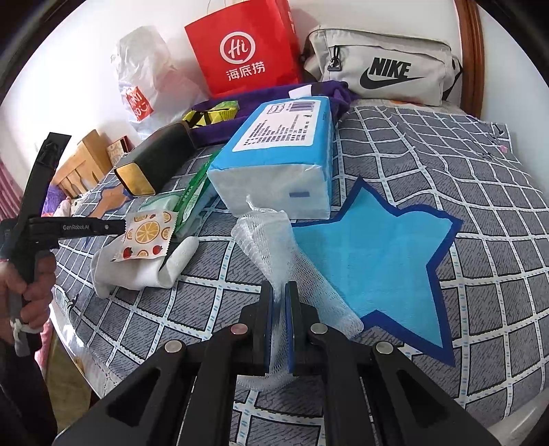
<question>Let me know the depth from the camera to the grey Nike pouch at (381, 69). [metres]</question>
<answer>0.289 metres</answer>
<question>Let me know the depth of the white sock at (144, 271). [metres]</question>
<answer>0.147 metres</answer>
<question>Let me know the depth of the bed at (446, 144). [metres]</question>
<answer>0.205 metres</answer>
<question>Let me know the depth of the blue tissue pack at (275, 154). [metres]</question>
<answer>0.140 metres</answer>
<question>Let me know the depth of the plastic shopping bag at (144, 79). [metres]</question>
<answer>0.324 metres</answer>
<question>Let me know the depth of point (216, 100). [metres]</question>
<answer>0.439 metres</answer>
